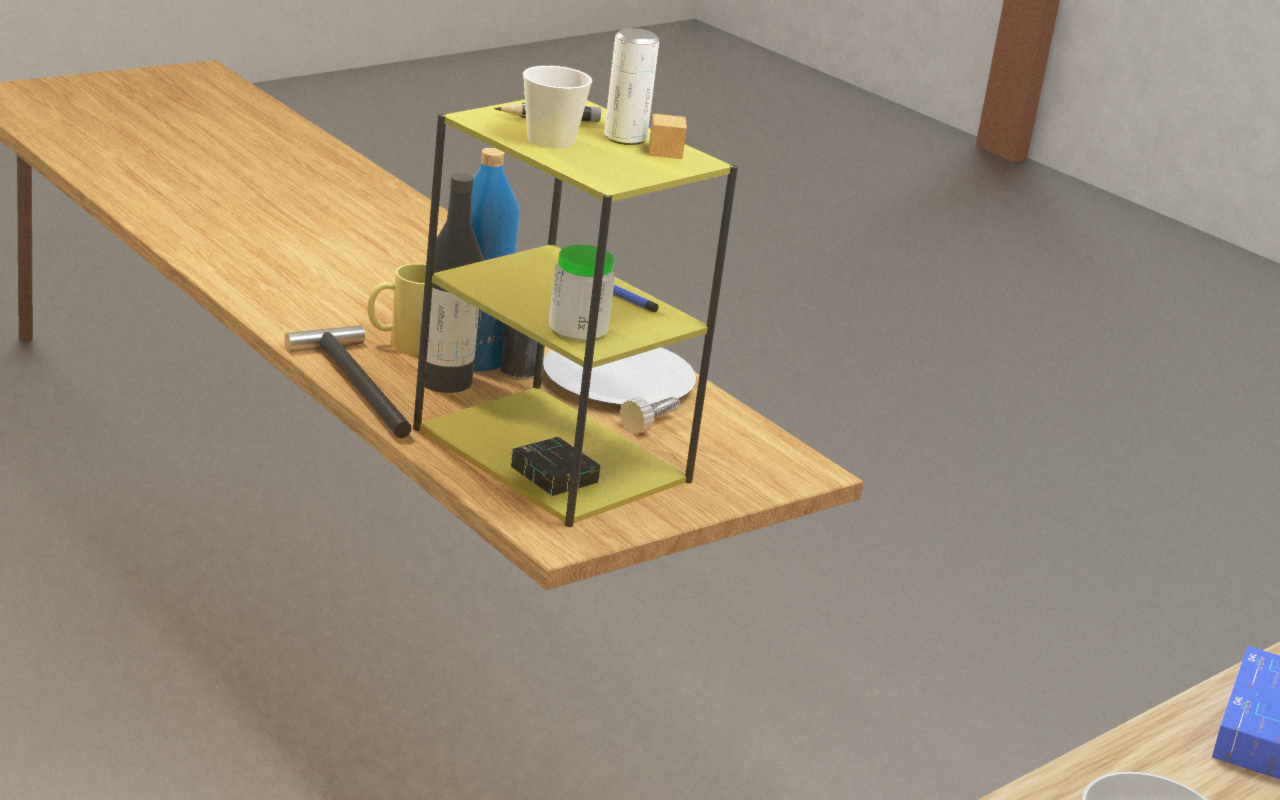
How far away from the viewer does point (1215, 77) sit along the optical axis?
5612mm

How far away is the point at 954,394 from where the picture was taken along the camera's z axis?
4637 millimetres

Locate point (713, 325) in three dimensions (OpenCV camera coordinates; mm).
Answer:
(92, -93, 2725)

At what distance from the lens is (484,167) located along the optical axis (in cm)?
295.0

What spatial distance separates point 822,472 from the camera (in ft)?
9.500

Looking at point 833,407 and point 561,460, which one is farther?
point 833,407

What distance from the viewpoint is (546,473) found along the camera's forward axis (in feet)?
8.958

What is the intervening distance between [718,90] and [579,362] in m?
3.848

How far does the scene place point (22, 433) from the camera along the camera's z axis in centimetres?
400.6

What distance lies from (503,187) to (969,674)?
49.42 inches

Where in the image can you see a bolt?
(645, 412)

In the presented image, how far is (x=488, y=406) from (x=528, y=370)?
121 mm

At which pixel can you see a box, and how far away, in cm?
[553, 465], 274.9 cm

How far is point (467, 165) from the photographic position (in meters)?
5.539

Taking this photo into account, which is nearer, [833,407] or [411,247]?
[411,247]

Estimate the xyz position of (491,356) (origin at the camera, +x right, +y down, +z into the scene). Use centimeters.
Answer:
(-20.8, -6.1, 304.7)

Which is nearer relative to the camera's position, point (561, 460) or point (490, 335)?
point (561, 460)

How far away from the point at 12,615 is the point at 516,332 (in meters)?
1.045

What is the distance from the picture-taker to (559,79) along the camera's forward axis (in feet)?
8.688
